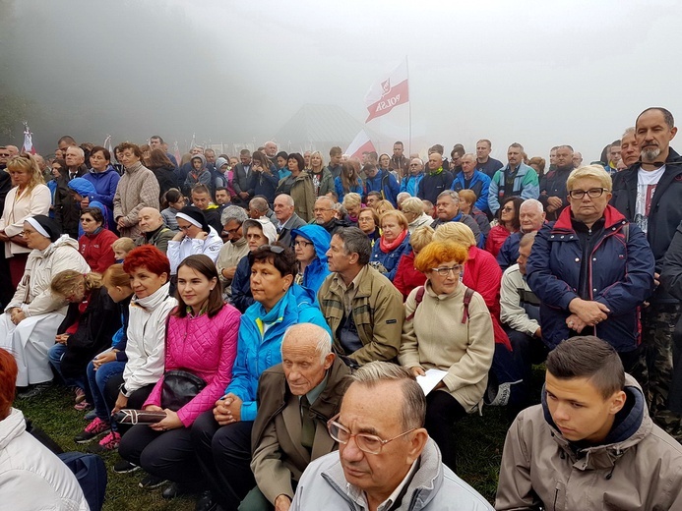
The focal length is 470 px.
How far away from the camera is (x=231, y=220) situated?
229 inches

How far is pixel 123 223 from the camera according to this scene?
682 centimetres

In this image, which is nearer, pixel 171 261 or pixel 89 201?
pixel 171 261

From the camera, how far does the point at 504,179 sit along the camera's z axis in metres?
8.05

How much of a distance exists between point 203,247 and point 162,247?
64 cm

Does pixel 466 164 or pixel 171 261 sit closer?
pixel 171 261

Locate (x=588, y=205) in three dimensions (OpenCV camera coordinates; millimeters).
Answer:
(1692, -340, 3188)

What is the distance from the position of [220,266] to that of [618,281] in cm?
427

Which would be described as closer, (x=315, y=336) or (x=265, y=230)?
(x=315, y=336)

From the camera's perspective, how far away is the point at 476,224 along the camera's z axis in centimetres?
602

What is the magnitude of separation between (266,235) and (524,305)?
9.51ft

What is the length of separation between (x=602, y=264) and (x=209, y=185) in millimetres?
9762

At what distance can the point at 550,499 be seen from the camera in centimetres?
201

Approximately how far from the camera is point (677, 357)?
3027 millimetres

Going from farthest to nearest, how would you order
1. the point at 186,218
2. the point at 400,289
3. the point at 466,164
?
the point at 466,164
the point at 186,218
the point at 400,289

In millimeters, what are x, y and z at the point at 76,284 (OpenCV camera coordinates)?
(-2672, 293, 4695)

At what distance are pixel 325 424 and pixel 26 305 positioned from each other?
179 inches

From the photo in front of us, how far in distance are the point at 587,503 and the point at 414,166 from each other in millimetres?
8581

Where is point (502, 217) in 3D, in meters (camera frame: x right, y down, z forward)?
(1.92, -0.45, 5.55)

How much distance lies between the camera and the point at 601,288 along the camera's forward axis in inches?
125

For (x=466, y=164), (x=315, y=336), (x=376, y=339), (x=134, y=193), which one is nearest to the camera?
(x=315, y=336)

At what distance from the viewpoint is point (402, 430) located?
166 cm

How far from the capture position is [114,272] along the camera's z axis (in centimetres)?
425
